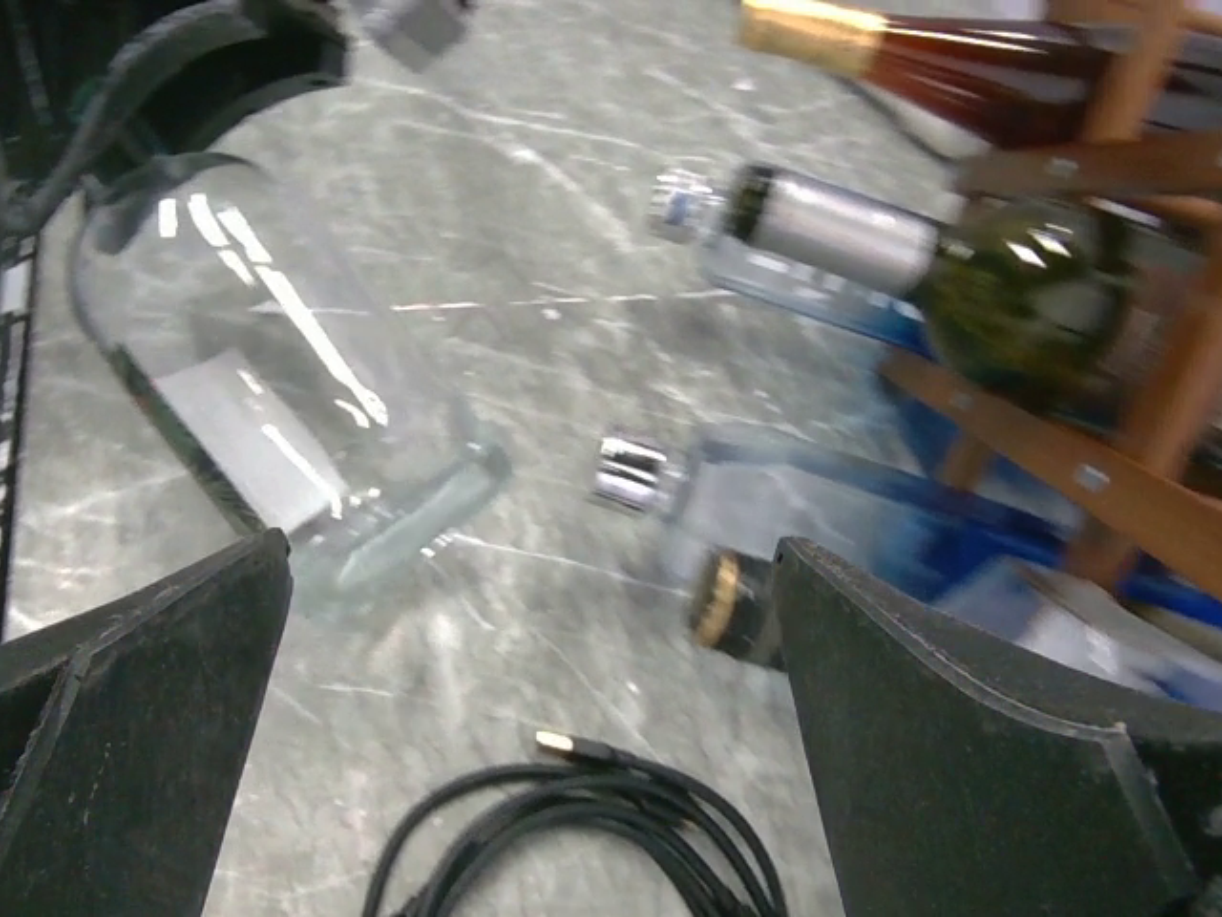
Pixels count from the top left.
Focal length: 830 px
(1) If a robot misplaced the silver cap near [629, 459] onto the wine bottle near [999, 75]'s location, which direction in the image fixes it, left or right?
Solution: Left
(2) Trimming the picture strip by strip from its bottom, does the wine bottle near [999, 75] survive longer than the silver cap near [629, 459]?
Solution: Yes
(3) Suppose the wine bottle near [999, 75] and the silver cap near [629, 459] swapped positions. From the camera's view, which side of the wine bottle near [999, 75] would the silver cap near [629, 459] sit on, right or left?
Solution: Right
